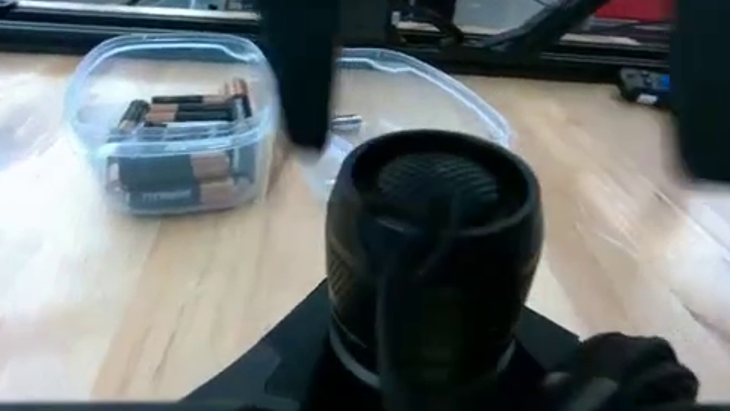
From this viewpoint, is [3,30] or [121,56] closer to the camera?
[121,56]

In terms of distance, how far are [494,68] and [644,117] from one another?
0.12 metres

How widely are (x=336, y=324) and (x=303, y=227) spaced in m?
0.16

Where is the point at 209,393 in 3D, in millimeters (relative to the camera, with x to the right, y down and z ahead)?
(-19, 23, 60)

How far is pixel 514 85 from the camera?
0.42 meters

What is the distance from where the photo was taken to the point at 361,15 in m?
0.42

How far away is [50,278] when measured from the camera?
7.34 inches

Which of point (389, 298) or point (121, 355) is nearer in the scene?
point (389, 298)

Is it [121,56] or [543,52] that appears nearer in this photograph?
[121,56]

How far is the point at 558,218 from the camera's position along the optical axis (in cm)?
25.5

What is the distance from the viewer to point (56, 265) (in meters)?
0.19

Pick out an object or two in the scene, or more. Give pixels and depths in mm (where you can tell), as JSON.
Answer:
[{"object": "clear plastic tub", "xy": [182, 141]}, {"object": "black flashlight", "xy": [431, 239], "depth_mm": 62}]

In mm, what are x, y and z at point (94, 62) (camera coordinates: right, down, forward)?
(-147, -78, 264)

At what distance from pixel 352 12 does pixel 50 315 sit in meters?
0.34

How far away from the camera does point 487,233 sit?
62 mm

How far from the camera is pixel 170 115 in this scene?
0.28 m

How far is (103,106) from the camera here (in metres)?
0.31

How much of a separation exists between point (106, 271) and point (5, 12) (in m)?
0.37
